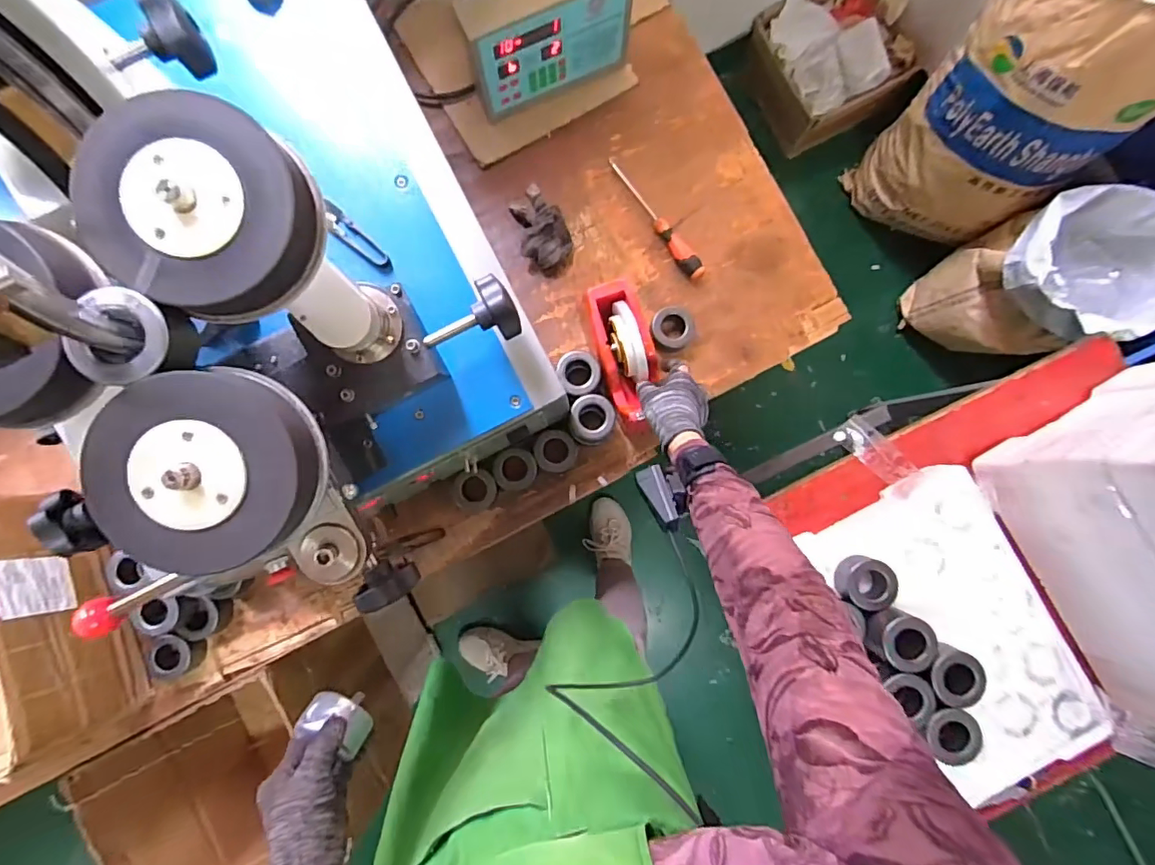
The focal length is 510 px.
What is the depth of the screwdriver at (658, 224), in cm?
76.8
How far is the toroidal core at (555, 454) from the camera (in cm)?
73.7
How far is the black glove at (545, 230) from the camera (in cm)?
74.8
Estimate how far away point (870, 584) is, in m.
0.618
